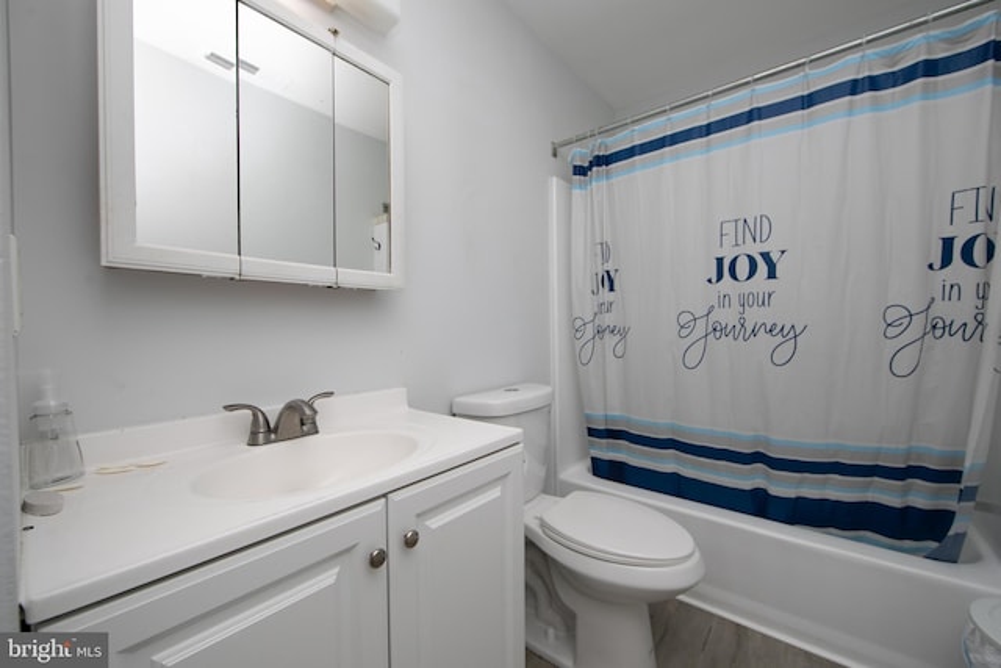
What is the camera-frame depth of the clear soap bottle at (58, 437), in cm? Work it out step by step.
Edge pixels: (51, 371), (50, 487)
Actual size parallel to the image plane ≈ 18.9 cm
Apparent size = √((51 - 50)² + (487 - 371)²) = 116 px
Focal length ≈ 390 px
Distance from the camera = focal length × actual size / apparent size = 390 × 18.9 / 116 = 63.5 cm
